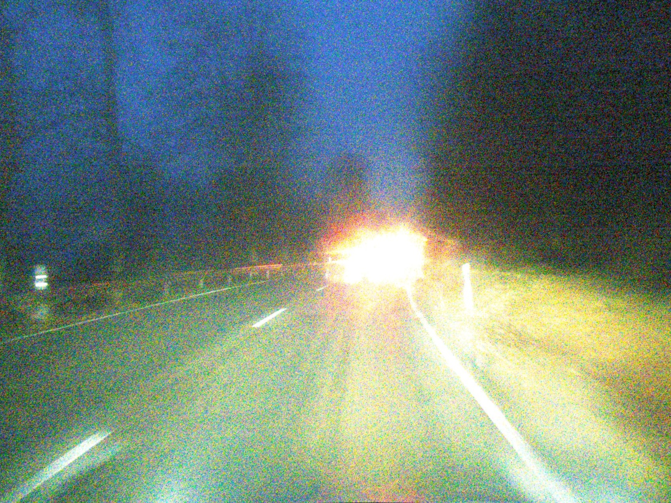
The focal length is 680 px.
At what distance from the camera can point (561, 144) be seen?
22445 millimetres

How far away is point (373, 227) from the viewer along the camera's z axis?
103 ft

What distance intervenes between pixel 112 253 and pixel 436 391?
19.9 metres

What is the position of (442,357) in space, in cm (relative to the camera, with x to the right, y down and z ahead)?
(154, 146, 967)

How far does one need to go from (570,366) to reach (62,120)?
2132cm

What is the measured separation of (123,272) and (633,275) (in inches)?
753

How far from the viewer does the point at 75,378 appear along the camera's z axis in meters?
8.31

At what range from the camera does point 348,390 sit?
759 cm

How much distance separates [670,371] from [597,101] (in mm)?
11437

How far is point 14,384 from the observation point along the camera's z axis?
7.71m

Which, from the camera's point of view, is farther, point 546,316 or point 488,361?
point 546,316

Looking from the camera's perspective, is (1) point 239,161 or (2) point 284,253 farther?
(2) point 284,253

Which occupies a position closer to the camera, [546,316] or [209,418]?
[209,418]

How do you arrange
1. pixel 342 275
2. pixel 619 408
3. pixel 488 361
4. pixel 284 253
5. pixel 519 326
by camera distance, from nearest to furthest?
pixel 619 408 → pixel 488 361 → pixel 519 326 → pixel 342 275 → pixel 284 253

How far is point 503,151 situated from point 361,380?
2353 cm

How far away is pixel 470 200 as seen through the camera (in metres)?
46.8

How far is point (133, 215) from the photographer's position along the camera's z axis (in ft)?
83.7

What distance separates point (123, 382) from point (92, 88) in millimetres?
19671

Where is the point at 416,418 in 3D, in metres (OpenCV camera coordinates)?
(0.76, 1.49, 6.32)

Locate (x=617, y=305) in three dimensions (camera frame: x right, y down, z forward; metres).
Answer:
(3.92, 0.72, 9.25)

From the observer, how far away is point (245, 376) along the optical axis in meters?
8.30

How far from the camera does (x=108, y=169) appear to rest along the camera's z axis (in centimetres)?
2533

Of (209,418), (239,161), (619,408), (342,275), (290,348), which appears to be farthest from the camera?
(239,161)
